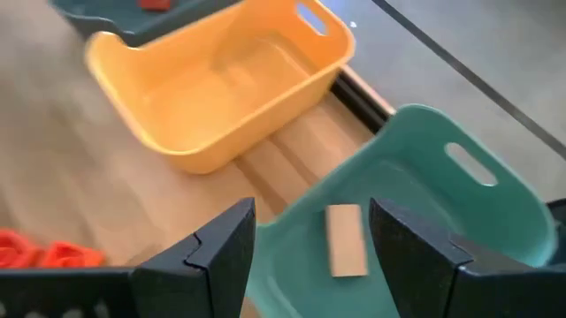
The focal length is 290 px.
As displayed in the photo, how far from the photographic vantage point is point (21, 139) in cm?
27.6

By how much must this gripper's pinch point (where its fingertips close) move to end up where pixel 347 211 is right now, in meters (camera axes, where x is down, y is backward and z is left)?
(0.027, -0.148, -0.042)

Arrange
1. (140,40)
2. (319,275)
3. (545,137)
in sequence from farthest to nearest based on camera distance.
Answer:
(545,137) → (140,40) → (319,275)

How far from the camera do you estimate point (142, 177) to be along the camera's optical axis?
0.895ft

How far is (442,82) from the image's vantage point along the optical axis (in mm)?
1425

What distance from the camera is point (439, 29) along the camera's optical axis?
62.05 inches

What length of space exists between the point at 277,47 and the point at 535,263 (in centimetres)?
31.6

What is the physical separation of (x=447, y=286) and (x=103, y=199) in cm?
28.4

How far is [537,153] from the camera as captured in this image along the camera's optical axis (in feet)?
4.304

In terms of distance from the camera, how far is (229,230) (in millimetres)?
76

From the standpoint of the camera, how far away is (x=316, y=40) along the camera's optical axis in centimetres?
29.9

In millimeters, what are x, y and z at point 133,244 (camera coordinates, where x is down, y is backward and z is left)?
(72, -246, 134)

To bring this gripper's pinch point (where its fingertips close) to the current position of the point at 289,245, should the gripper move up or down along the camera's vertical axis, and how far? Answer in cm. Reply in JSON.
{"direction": "down", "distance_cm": 5.7}

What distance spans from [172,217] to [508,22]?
2.184 metres

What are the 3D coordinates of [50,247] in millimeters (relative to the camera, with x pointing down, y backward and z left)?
(74, -238, 200)

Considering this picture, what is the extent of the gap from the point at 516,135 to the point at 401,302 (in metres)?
1.647

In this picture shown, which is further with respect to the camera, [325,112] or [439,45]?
[439,45]

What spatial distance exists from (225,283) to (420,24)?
1.849 meters

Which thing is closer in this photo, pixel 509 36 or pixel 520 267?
pixel 520 267

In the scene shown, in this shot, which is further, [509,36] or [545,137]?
[509,36]

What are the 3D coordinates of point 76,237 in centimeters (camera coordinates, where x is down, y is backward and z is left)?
(6.6, -24.3, 18.2)

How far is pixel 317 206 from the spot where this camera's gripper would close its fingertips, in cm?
16.0

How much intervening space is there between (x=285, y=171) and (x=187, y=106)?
0.127m

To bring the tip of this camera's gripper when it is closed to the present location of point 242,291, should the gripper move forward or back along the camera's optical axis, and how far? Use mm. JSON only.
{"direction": "back", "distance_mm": 21}

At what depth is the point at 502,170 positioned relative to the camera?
220 millimetres

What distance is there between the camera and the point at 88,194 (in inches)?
10.24

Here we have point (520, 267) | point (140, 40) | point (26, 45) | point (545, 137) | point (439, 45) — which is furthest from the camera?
point (439, 45)
